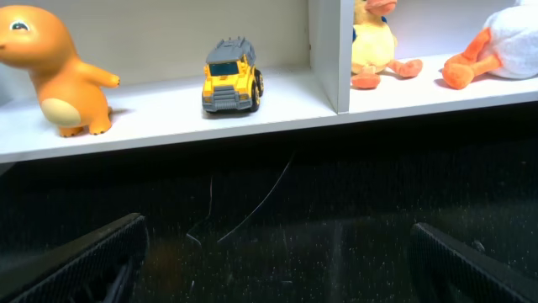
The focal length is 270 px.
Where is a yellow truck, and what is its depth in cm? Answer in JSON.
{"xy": [232, 92], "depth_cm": 30.3}
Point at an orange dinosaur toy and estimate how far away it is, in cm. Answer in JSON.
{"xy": [38, 50], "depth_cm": 26.6}
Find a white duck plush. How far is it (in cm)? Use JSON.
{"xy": [499, 54], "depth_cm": 29.1}
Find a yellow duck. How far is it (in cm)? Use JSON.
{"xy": [376, 42], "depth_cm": 33.1}
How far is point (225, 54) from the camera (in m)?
0.321
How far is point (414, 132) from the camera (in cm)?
41.5
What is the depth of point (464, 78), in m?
0.295
